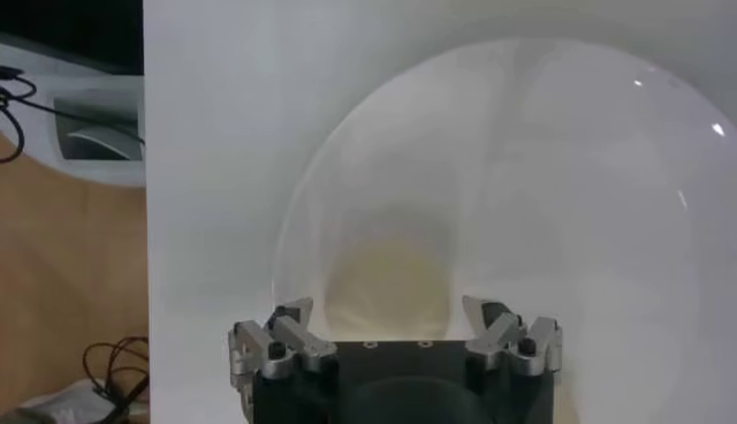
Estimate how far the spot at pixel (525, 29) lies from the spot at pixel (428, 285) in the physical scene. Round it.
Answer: Roughly 18 centimeters.
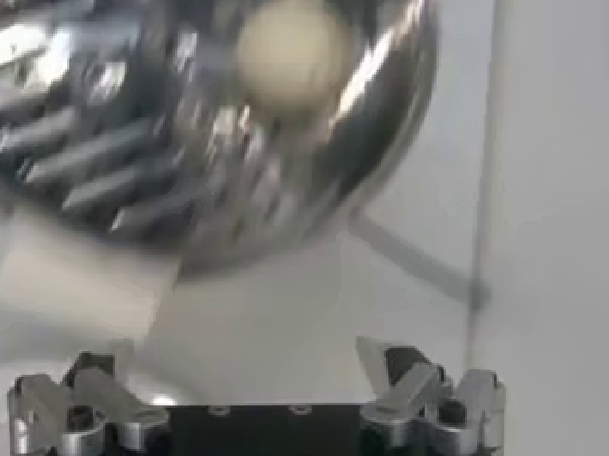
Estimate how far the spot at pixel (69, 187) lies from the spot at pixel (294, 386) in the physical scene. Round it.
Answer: Roughly 27 centimeters.
